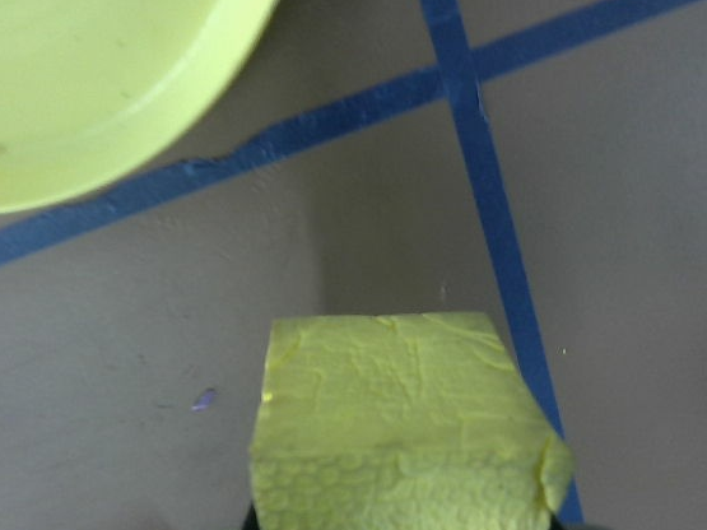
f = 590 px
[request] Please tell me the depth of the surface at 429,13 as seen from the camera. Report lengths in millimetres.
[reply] 176
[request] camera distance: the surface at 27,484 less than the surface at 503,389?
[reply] No
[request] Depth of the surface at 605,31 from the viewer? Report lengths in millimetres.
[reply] 185
